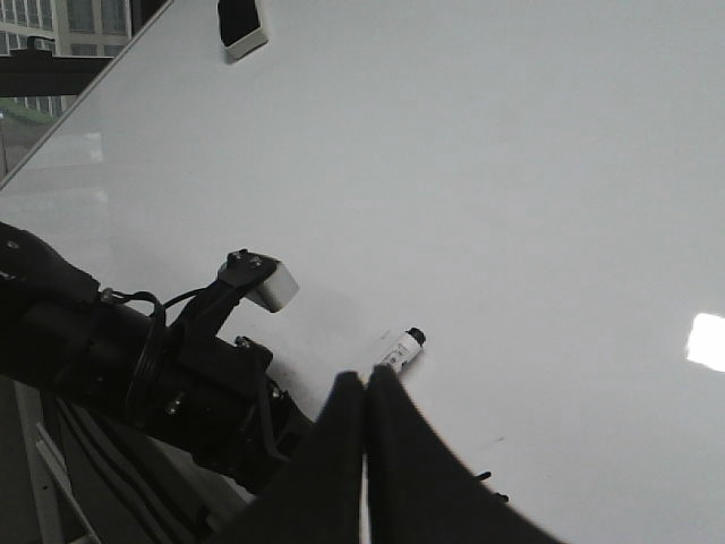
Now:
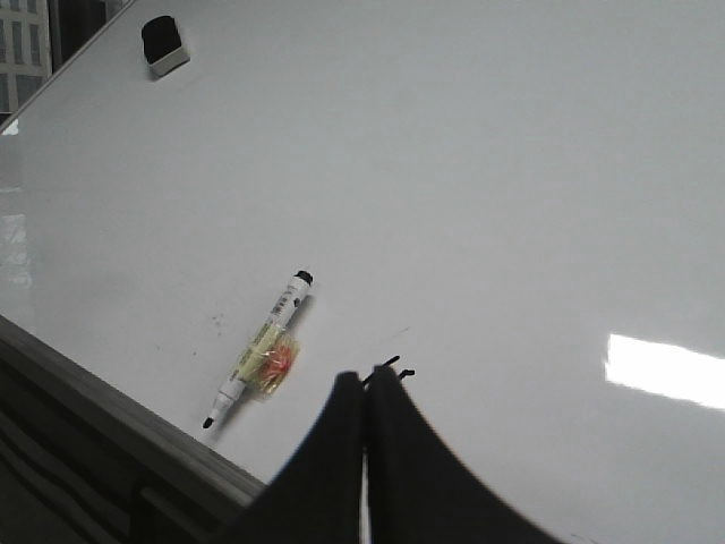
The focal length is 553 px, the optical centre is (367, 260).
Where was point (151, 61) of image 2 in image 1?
[227, 43]
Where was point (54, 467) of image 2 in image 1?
[125, 467]
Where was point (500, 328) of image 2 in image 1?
[620, 462]
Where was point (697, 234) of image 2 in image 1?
out of view
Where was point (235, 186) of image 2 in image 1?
[311, 211]
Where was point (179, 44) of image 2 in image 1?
[258, 24]
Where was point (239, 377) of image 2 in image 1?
hidden
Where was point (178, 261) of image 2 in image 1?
hidden
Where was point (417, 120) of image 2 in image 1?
[526, 156]
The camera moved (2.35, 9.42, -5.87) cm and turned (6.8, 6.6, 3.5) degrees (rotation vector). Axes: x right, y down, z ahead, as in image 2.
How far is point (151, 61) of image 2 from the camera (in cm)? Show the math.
Match in image 1: (227, 43)
Lens distortion: small
With the camera's turn undone = (227, 43) rotated by (-6.8, -6.6, -3.5) degrees = (152, 120)
Shift in y = 120 - 61 = 59 px
Pixels from centre = 120 - 260 = -140 px
Depth = (focal length · move down - pixels from centre · move ahead) / shift = (553 · 9.42 - (-140) · (-5.87)) / 59 = (5209.26 - 821.8) / 59 = 4387.46 / 59 = 74.4 cm
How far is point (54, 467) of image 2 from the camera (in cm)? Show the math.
Match in image 1: (125, 467)
Lens distortion: small
With the camera's turn undone = (125, 467) rotated by (-6.8, -6.6, -3.5) degrees = (45, 580)
Shift in y = 580 - 467 = 113 px
Pixels from centre = 580 - 260 = 320 px
Depth = (focal length · move down - pixels from centre · move ahead) / shift = (553 · 9.42 - 320 · (-5.87)) / 113 = (5209.26 - (-1878.4)) / 113 = 7087.66 / 113 = 62.7 cm
